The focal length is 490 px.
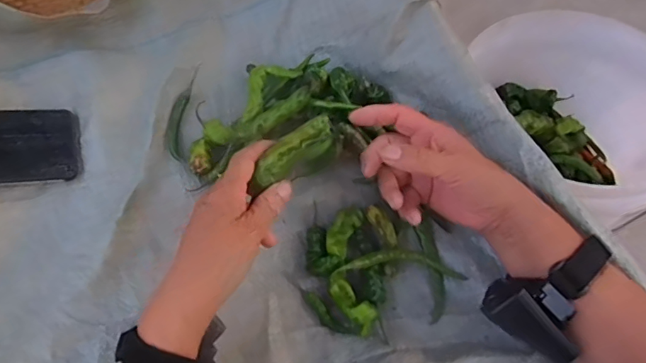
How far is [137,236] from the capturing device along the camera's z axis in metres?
0.47

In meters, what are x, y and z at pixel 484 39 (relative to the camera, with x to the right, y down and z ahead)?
(0.208, -0.186, 0.641)

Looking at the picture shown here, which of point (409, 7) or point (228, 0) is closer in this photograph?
point (409, 7)

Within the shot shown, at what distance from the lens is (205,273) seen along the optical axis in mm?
336

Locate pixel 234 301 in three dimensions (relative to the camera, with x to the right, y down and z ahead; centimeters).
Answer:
(-8.4, 11.3, 45.9)

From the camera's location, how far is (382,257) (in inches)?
17.65

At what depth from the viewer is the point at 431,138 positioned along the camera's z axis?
0.42 m

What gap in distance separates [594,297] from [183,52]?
1.509 feet

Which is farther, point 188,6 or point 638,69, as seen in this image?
point 638,69

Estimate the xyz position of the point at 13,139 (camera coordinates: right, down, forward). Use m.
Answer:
(-1.250, -0.171, 1.874)

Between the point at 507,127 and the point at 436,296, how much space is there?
0.17 metres

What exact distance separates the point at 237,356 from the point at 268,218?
0.14 m

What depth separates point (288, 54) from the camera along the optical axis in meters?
0.55

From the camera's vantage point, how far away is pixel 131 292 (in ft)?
1.49

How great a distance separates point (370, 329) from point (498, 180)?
168 millimetres

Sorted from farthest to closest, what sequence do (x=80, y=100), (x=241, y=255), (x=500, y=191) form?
(x=80, y=100)
(x=500, y=191)
(x=241, y=255)

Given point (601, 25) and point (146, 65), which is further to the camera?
point (601, 25)

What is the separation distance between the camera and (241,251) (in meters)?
0.35

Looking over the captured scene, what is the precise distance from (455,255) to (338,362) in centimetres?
14.7

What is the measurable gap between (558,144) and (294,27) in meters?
0.37

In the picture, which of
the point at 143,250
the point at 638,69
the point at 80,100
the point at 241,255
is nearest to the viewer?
the point at 241,255

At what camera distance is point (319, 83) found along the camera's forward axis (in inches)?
18.97

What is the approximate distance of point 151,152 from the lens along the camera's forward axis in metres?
0.49
